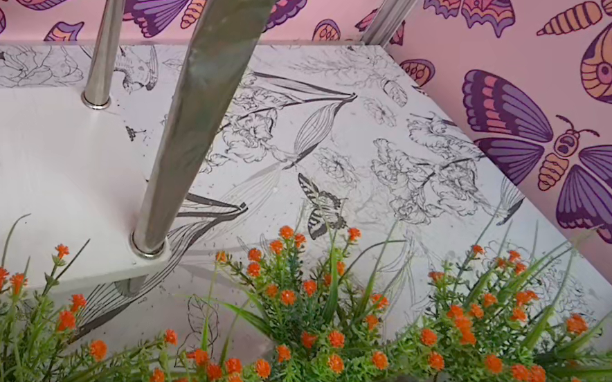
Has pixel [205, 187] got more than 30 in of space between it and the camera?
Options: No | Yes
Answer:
No
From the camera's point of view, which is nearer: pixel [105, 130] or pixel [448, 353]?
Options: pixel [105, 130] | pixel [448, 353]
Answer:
pixel [448, 353]
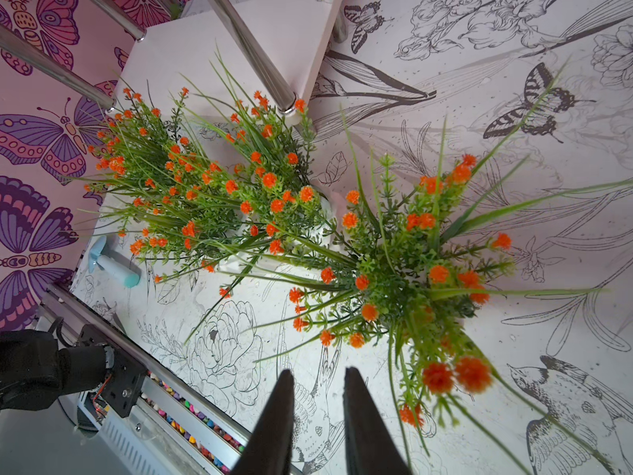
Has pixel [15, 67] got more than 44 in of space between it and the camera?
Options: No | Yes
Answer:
No
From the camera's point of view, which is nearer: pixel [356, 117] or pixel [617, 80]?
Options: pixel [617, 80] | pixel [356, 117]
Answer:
pixel [617, 80]
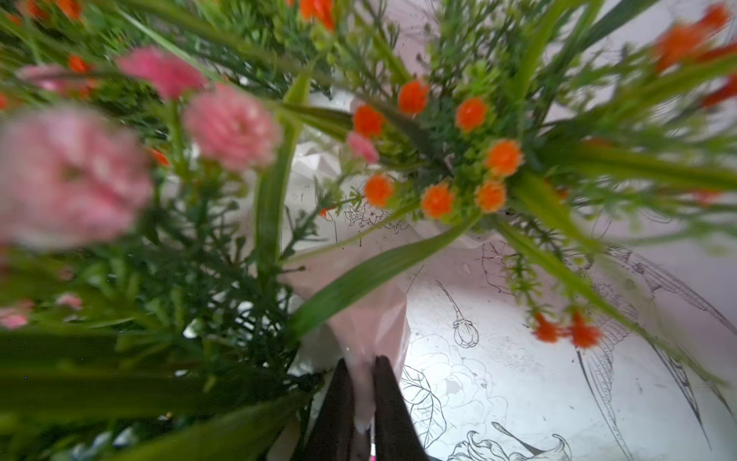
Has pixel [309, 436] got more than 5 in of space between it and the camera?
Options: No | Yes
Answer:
No
